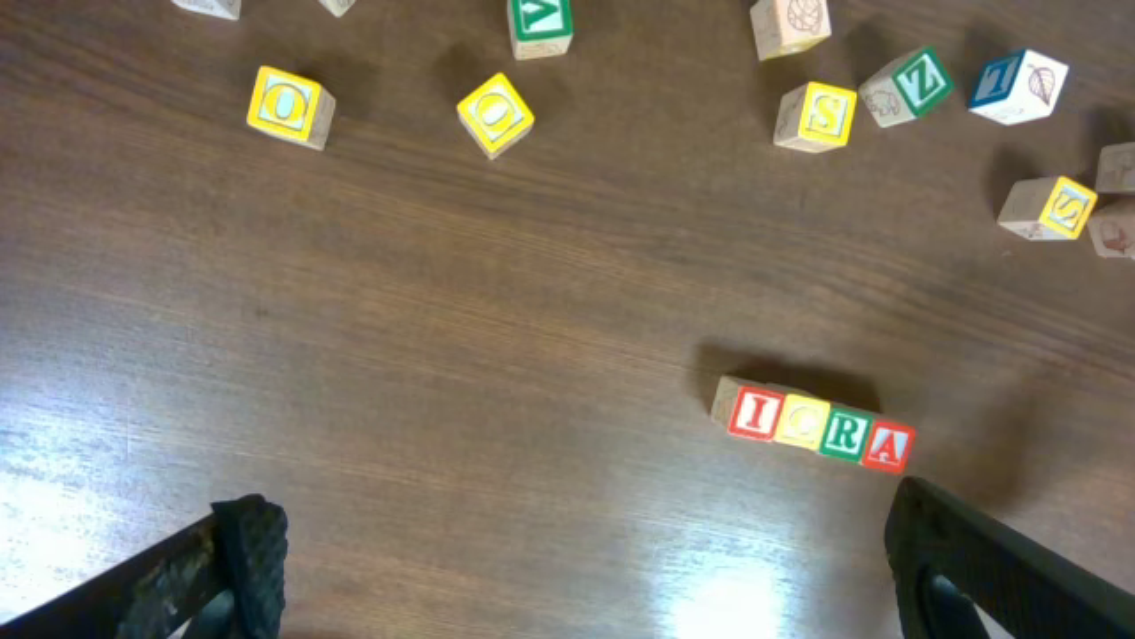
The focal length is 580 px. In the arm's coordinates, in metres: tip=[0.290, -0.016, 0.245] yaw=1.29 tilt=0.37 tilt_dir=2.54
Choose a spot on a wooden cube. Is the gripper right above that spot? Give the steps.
Wooden cube: pixel (1050, 205)
Going straight down, the gripper lands at: (515, 332)
Gap right in the picture ≈ 0.327 m
Gap up in the picture ≈ 0.082 m
Picture right, in the arm's axes = (cos(yaw), sin(yaw)) = (cos(1.29), sin(1.29)) = (0.277, 0.961)
Picture up, in the arm's axes = (-sin(yaw), cos(yaw)) = (-0.961, 0.277)
Move = gap right × picture right + gap up × picture up = 0.327 × (0.277, 0.961) + 0.082 × (-0.961, 0.277) = (0.012, 0.337) m
New position = tip + move = (0.290, -0.016) + (0.012, 0.337) = (0.302, 0.321) m
Length of the move = √(0.012² + 0.337²) = 0.337 m
Lined up (within 0.02 m)? 0.337 ≥ 0.02, so no
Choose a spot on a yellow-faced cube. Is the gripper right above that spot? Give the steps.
Yellow-faced cube: pixel (493, 114)
Going straight down, the gripper lands at: (515, 332)
Gap right in the picture ≈ -0.013 m
Gap up in the picture ≈ 0.120 m
Picture right, in the arm's axes = (cos(yaw), sin(yaw)) = (cos(1.29), sin(1.29)) = (0.277, 0.961)
Picture up, in the arm's axes = (-sin(yaw), cos(yaw)) = (-0.961, 0.277)
Move = gap right × picture right + gap up × picture up = -0.013 × (0.277, 0.961) + 0.120 × (-0.961, 0.277) = (-0.119, 0.021) m
New position = tip + move = (0.290, -0.016) + (-0.119, 0.021) = (0.171, 0.005) m
Length of the move = √((-0.119)² + 0.021²) = 0.121 m
Lined up (within 0.02 m)? 0.121 ≥ 0.02, so no
